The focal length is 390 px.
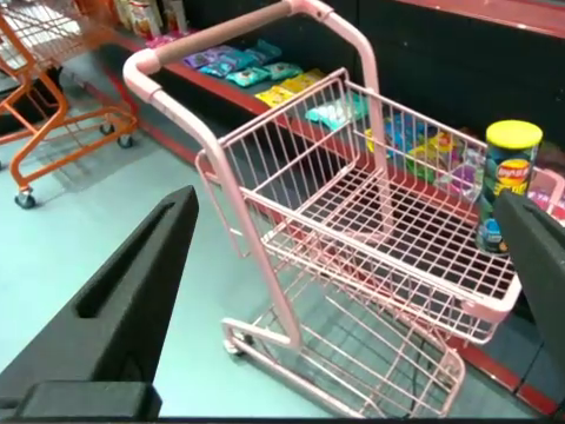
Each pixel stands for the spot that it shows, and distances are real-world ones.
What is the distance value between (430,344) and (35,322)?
1.226 metres

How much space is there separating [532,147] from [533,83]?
0.488m

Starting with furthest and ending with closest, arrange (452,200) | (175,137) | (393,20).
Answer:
(175,137) > (393,20) > (452,200)

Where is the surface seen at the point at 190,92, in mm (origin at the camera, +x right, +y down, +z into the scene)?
(-453, -597, 1988)

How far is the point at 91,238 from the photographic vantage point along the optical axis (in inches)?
60.61

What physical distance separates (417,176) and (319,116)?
0.336 m

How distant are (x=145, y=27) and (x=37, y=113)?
753 mm

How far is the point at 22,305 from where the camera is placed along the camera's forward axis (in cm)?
134.5

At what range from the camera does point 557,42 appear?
0.761 meters

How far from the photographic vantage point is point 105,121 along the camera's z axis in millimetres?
2058

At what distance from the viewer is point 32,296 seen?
1.369 meters

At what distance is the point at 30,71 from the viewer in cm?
156.1

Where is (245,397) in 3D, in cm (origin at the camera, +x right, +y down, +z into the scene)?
(-9.6, 50.4, 103.9)

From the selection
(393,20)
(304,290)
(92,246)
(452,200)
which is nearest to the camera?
(452,200)

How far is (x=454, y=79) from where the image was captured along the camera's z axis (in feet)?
3.211

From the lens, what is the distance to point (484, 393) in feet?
3.221

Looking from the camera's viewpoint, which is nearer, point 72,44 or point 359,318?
point 359,318

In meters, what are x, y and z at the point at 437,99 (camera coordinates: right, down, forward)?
(0.442, -0.317, 1.048)

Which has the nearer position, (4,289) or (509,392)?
(509,392)

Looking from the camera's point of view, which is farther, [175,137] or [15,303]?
[175,137]

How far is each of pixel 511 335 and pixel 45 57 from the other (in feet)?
6.393

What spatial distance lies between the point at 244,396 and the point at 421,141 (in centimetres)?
83.1

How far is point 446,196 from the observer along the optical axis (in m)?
0.832
